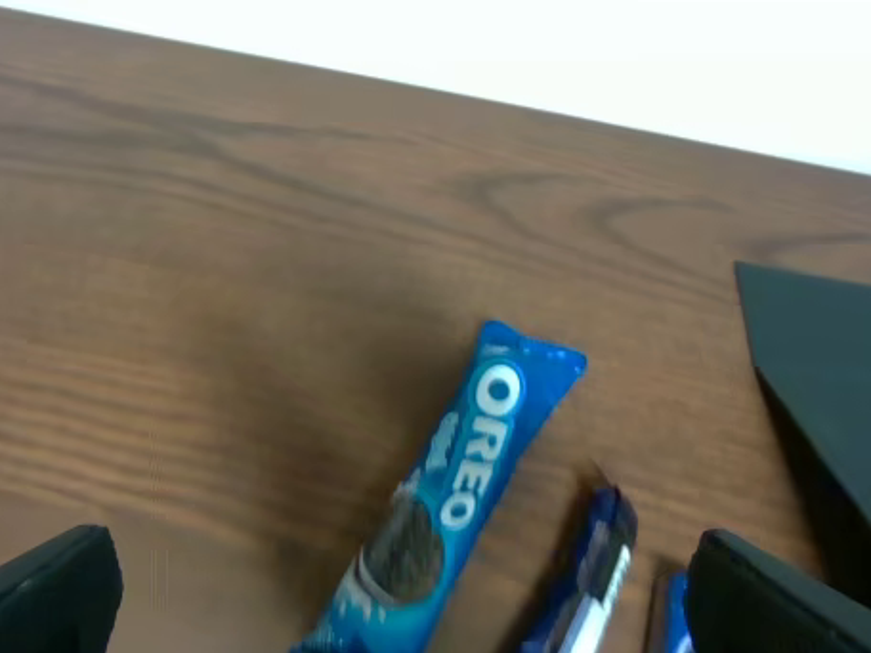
How far forward, along the gripper's axis, is the blue Oreo packet at pixel column 375, row 629 from the tips of the jaws? A rough figure will do.
=> Looks like 9cm.
Say the move that gets the fingers lined up with the blue Oreo packet at pixel column 375, row 629. A rough figure will do.
=> Roughly 1cm to the left and 13cm down.
